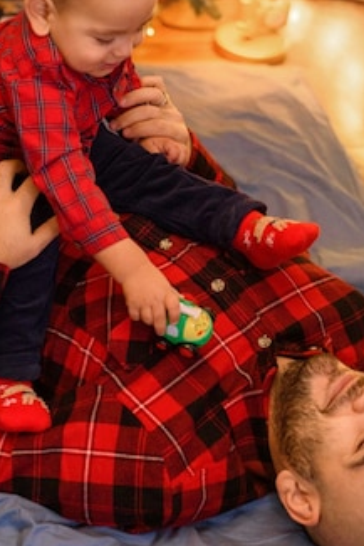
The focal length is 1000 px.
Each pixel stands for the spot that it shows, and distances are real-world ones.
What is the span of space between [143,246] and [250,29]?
138cm

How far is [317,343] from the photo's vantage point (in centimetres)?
159

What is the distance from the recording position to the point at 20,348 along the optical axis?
59.4 inches

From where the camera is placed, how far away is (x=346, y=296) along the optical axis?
1636 millimetres

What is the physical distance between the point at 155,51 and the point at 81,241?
1.54 m

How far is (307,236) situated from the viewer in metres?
1.52

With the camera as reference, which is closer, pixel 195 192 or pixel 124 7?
pixel 124 7

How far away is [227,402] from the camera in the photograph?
151 centimetres

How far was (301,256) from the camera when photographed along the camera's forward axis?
1736mm

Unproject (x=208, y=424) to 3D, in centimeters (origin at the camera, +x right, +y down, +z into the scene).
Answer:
(4, 22, 148)

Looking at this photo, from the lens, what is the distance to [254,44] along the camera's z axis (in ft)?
9.30

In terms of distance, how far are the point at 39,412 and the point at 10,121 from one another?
0.43 metres

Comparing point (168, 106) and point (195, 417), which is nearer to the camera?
point (195, 417)

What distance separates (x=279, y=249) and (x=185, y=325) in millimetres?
206

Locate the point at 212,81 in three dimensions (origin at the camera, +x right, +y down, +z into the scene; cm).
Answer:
(7, -47, 244)

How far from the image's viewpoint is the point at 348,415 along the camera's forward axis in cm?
140

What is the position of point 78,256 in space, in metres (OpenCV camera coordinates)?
(-0.17, -0.03, 1.63)

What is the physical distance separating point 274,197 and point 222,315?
0.64 metres

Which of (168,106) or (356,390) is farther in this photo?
(168,106)

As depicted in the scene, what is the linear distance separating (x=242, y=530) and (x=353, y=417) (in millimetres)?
275

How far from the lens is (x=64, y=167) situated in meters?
1.37
